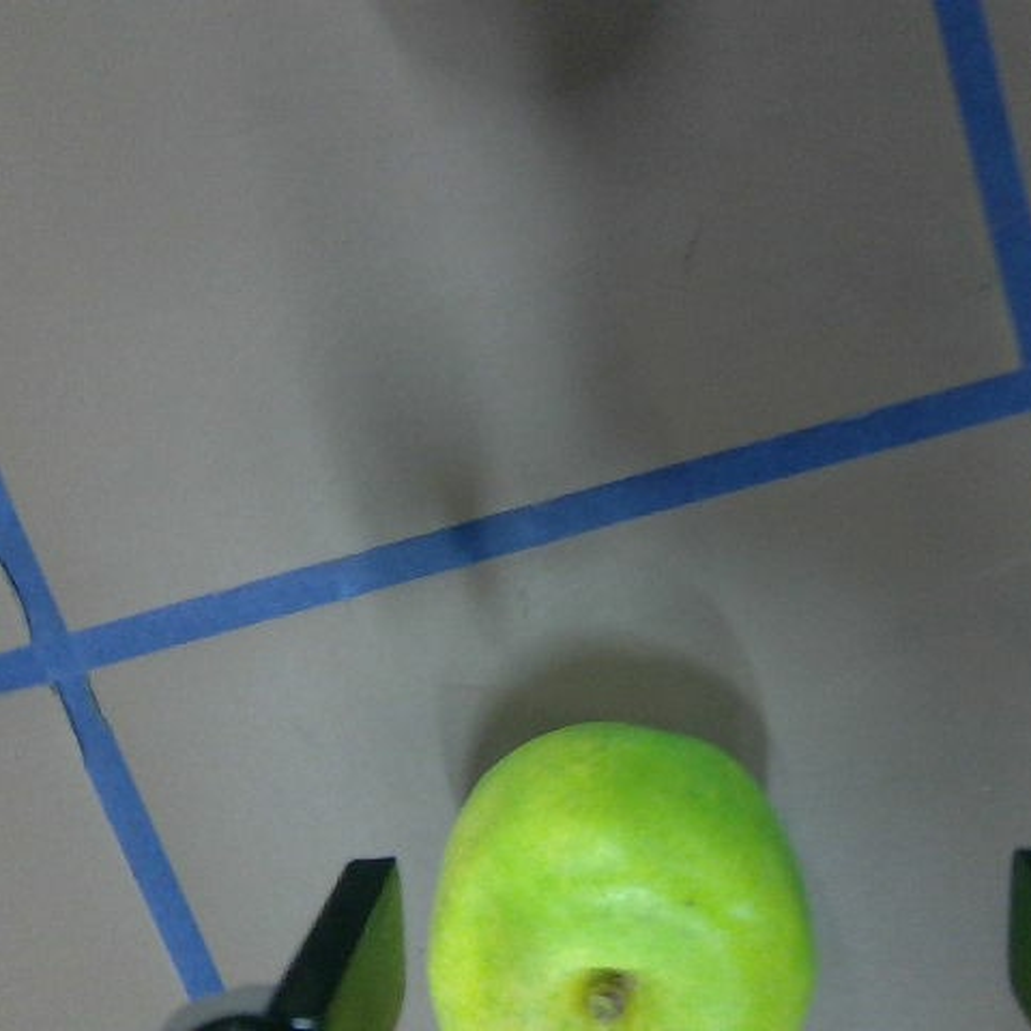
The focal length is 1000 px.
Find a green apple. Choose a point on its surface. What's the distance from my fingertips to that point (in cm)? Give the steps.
Where the fingertips would meet: at (699, 876), depth ≈ 16.0 cm
Green apple: at (623, 892), depth ≈ 18.2 cm
Forward = object depth - fingertip depth = 18.2 - 16.0 = 2.2 cm
Right of the fingertips ≈ -1.2 cm
Down from the fingertips ≈ 1.1 cm
Total distance = √(forward² + right² + down²) = √(2.2² + (-1.2)² + 1.1²) = 2.7 cm
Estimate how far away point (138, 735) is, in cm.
21.7
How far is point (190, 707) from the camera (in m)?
0.216
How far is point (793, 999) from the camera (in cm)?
19.9
